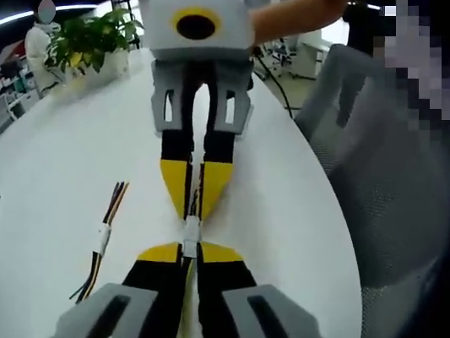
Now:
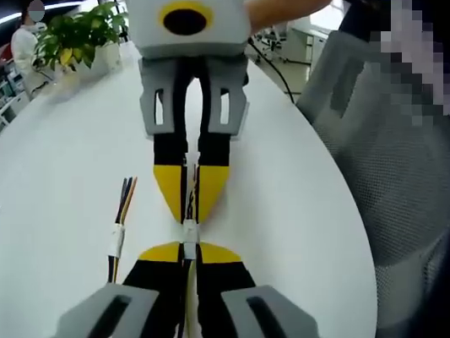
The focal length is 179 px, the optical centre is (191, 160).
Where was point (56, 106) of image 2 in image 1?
[63, 107]
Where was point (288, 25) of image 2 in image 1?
[299, 40]
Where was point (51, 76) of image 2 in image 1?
[61, 77]
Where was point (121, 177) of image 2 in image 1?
[115, 182]
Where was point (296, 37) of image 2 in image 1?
[306, 52]
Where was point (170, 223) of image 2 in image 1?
[153, 227]
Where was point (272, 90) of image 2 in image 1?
[272, 104]
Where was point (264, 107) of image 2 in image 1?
[262, 120]
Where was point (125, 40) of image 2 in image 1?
[137, 46]
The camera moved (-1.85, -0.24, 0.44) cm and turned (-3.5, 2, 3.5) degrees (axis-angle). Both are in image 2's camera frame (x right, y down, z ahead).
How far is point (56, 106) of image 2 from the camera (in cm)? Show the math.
Same point in image 1: (63, 107)
Lens distortion: too large to triangulate
Depth ≈ 47.9 cm
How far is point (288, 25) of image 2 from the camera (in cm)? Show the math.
Same point in image 1: (299, 40)
Lens distortion: too large to triangulate
Depth ≈ 215.6 cm
